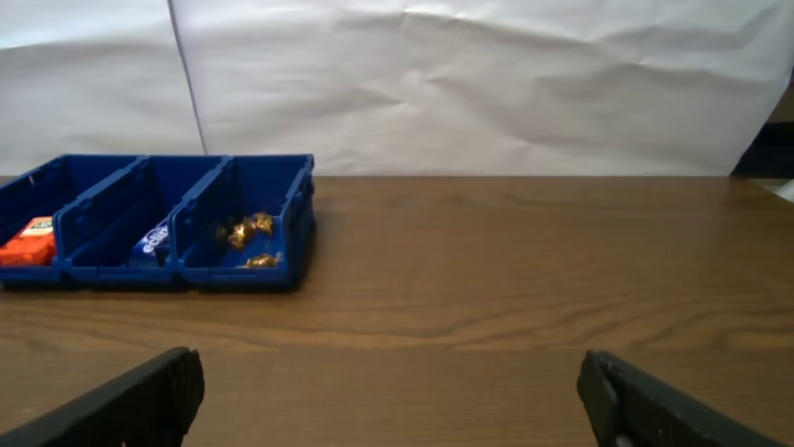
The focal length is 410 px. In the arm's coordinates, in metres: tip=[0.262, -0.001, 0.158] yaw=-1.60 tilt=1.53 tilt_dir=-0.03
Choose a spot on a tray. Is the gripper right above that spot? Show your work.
Tray: pixel (297, 224)
Where the gripper would land: below the picture
Offset right in the picture ≈ -0.102 m
Offset up in the picture ≈ 0.270 m
Picture right, in the arm's axes = (cos(yaw), sin(yaw)) = (cos(-1.60), sin(-1.60)) = (-0.029, -1.000)
Picture up, in the arm's axes = (-sin(yaw), cos(yaw)) = (1.000, -0.029)
Move = offset right × picture right + offset up × picture up = -0.102 × (-0.029, -1.000) + 0.270 × (1.000, -0.029) = (0.273, 0.094) m
Goal = tip + move = (0.262, -0.001) + (0.273, 0.094) = (0.535, 0.093) m
Length of the move = √(0.273² + 0.094²) = 0.289 m
Lined up (within 0.02 m)? 0.289 ≥ 0.02, so no
